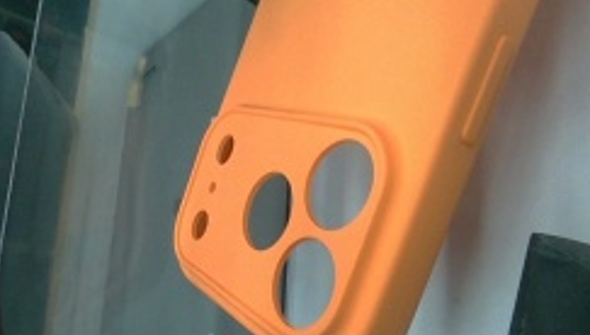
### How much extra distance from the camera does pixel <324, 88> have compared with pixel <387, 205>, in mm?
Approximately 23mm.

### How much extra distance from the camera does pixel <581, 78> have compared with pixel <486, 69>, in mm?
Approximately 43mm.

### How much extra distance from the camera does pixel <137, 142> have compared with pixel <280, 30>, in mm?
Approximately 180mm.

